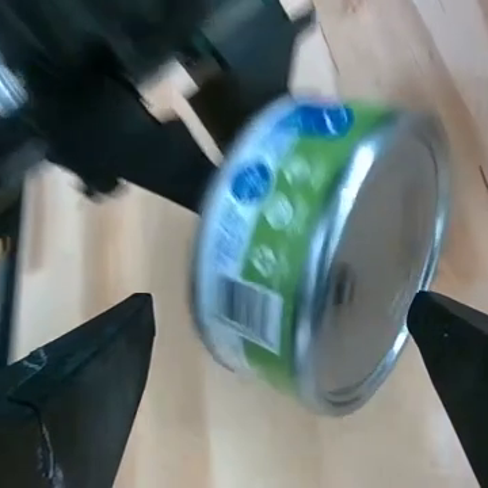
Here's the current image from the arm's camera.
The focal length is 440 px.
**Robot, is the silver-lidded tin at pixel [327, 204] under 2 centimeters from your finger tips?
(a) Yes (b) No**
(b) No

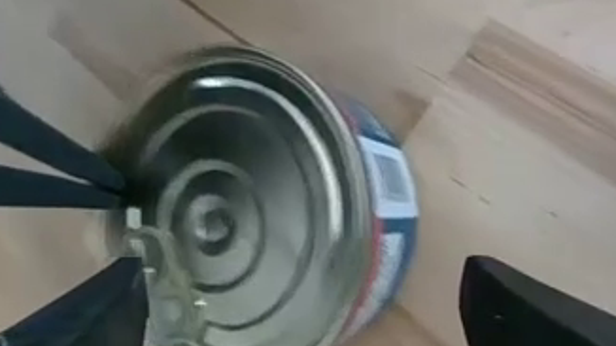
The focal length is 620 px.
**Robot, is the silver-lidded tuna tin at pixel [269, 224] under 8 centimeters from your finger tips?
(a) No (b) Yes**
(b) Yes

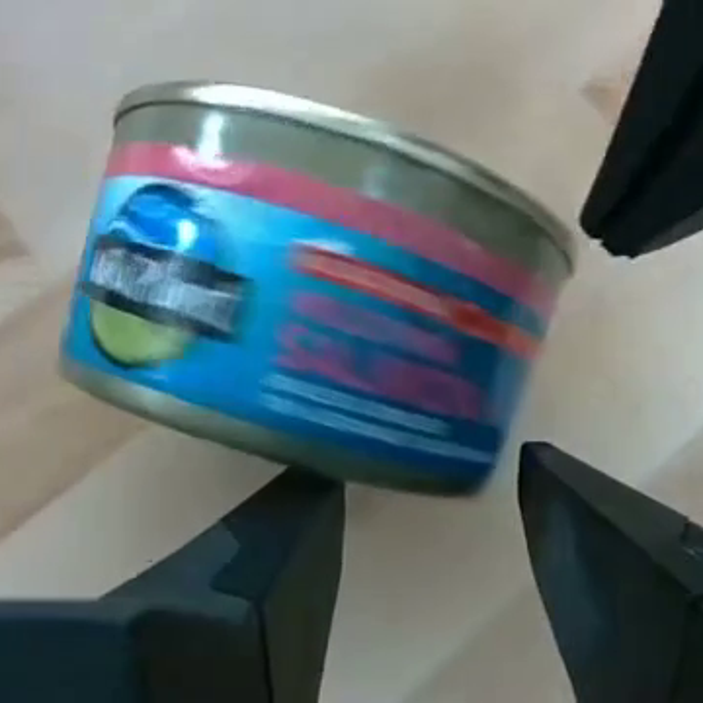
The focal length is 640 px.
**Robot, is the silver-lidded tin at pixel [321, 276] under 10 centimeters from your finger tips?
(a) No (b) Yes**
(b) Yes

